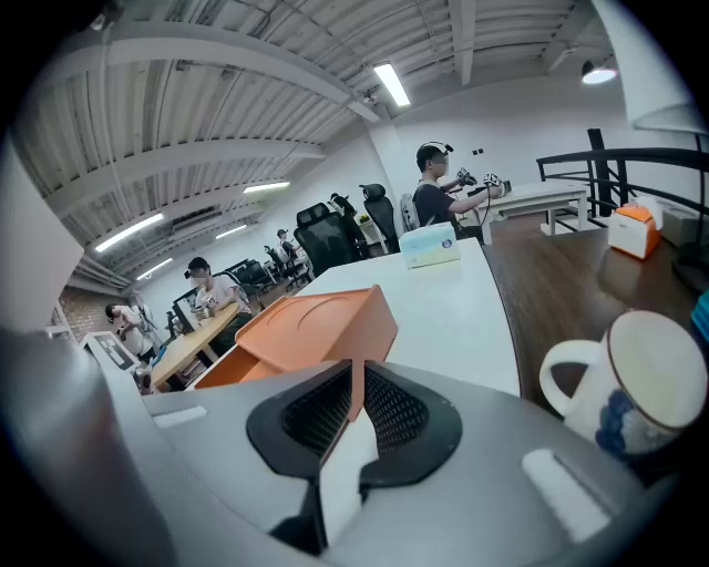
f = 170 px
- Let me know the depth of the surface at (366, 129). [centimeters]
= 288.9
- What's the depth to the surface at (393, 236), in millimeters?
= 1382
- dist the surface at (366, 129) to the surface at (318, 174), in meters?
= 1.590
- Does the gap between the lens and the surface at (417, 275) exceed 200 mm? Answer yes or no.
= Yes
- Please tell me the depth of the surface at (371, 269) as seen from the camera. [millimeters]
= 522
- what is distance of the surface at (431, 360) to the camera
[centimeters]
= 17.4
